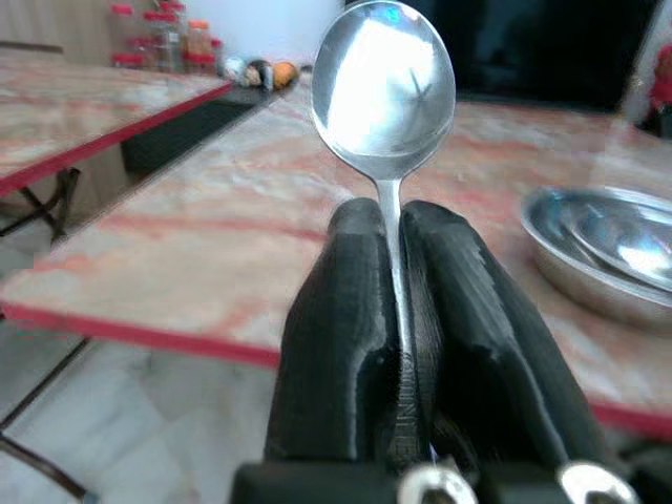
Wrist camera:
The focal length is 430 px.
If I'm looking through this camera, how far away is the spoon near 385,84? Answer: 121 millimetres.
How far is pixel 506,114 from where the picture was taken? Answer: 836 millimetres.
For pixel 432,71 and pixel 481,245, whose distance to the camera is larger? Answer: Pixel 432,71.
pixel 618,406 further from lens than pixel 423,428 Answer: Yes.
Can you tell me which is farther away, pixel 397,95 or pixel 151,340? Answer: Pixel 151,340.
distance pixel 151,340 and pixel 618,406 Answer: 252 millimetres.
